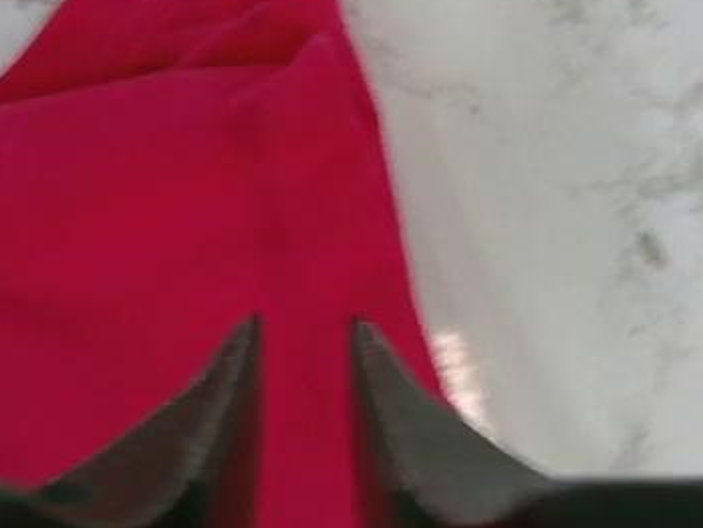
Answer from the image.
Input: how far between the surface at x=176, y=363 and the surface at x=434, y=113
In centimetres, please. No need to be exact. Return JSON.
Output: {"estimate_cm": 11}
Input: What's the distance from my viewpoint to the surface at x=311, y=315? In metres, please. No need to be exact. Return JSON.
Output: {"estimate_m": 0.23}
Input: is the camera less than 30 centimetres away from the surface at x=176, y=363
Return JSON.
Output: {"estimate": true}
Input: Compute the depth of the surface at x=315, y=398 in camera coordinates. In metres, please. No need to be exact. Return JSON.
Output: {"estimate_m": 0.23}
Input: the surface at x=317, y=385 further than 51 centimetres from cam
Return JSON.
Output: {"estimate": false}
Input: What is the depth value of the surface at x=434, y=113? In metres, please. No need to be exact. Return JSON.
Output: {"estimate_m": 0.24}
